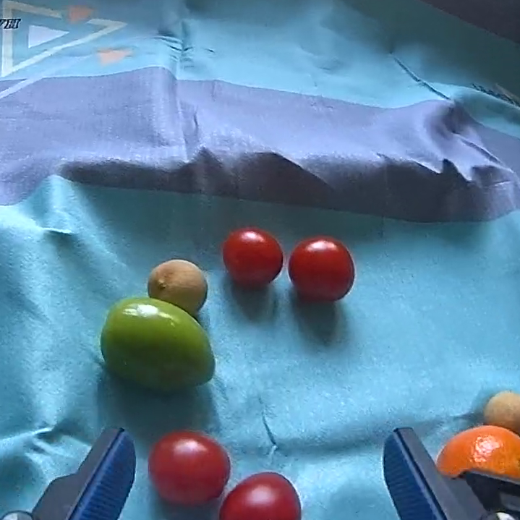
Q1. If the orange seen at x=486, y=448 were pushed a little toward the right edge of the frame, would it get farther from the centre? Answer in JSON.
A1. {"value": "yes"}

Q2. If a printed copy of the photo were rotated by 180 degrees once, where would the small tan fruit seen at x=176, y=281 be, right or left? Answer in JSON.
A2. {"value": "right"}

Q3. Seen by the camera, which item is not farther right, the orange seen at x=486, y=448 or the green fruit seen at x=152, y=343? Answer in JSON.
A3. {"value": "the green fruit"}

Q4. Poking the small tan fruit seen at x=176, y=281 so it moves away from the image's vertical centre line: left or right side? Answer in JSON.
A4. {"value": "right"}

